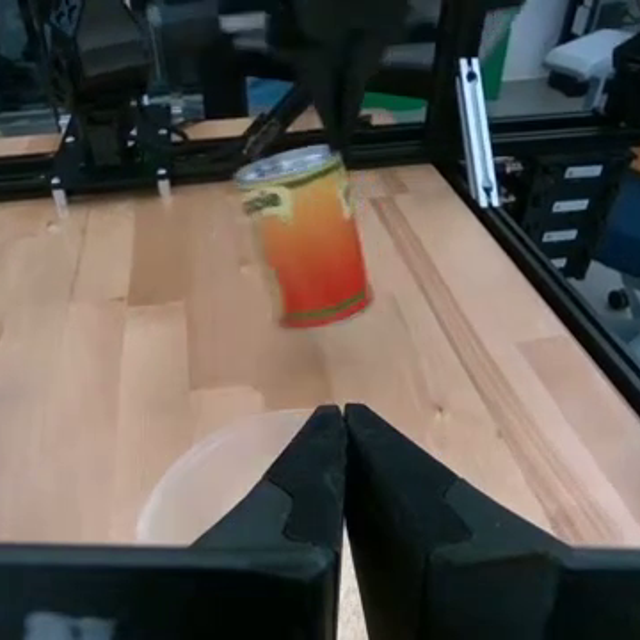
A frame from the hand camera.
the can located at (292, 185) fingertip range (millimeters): 212
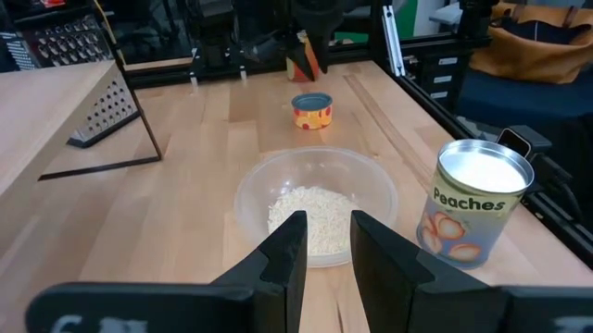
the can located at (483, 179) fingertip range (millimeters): 169
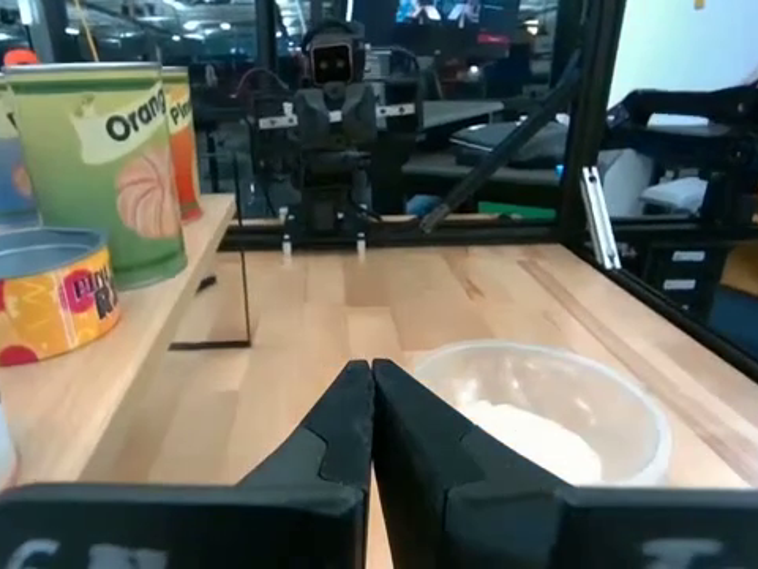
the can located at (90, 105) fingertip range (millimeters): 172
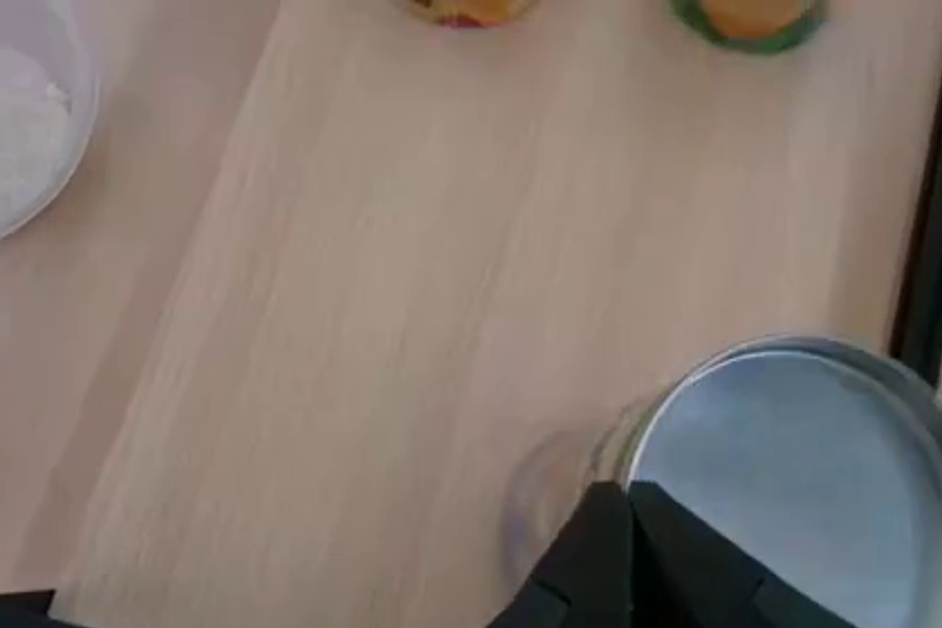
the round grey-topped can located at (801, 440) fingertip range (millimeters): 40
